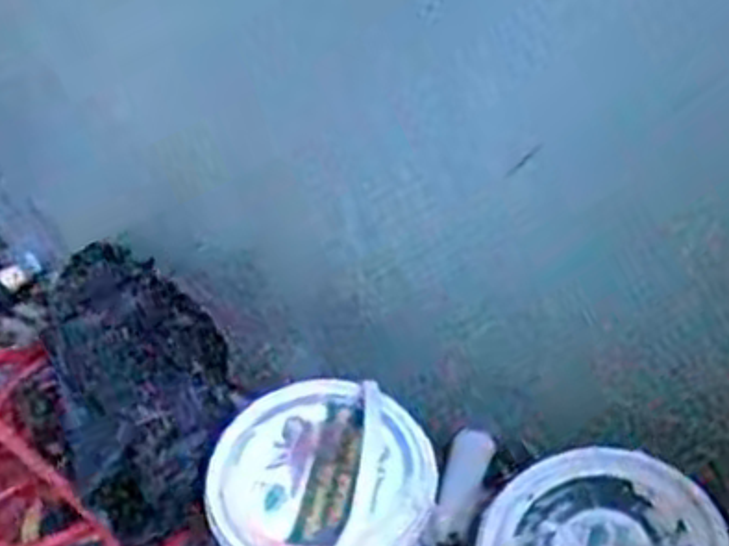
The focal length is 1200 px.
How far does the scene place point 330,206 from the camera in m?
1.112

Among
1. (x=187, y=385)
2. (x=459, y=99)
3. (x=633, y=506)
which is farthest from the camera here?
(x=187, y=385)

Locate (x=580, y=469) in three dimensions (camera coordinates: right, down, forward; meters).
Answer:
(0.166, 0.151, 0.926)

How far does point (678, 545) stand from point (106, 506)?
1.755 feet

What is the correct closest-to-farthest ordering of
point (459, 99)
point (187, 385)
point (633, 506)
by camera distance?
1. point (633, 506)
2. point (459, 99)
3. point (187, 385)

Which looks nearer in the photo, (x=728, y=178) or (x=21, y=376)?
(x=728, y=178)

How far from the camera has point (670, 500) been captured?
0.895 metres

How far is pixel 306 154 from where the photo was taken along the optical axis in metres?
1.117

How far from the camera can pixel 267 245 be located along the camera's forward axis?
3.767 ft

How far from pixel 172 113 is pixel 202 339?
0.808 ft

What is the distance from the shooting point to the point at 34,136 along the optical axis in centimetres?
123.7

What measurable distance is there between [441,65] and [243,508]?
0.398 meters

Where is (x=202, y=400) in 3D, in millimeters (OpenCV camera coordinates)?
(-155, 122, 1142)

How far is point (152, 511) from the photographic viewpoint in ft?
3.604

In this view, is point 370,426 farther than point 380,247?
No

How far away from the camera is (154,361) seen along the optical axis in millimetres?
1166

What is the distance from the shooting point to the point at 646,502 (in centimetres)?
89.8

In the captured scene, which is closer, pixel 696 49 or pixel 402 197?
pixel 696 49

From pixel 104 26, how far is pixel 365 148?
29.7cm

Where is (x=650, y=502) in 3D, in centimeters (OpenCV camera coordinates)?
(21.3, 17.1, 89.6)

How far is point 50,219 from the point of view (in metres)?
1.281

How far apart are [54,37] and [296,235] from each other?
1.013 ft

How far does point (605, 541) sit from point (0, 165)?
0.733m
